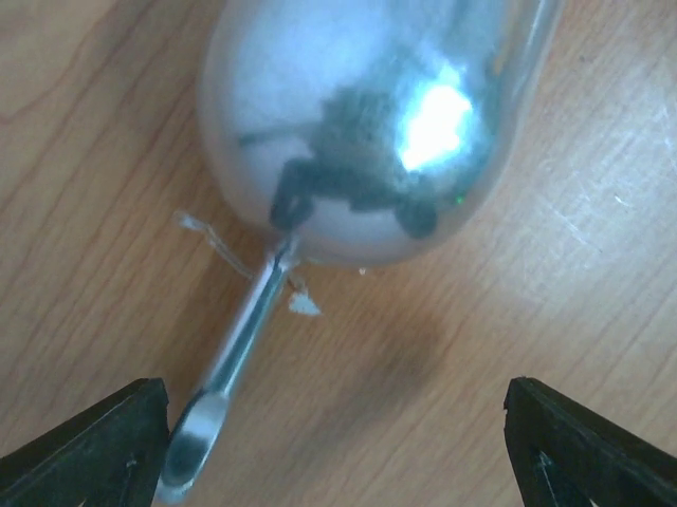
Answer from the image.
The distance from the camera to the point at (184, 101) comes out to 0.087 metres.
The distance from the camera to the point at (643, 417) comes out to 0.124 metres.
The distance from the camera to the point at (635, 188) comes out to 0.105 metres.
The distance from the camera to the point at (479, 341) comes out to 0.111 metres.
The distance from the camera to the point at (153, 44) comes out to 0.084 metres.
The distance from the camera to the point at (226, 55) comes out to 0.066 metres.
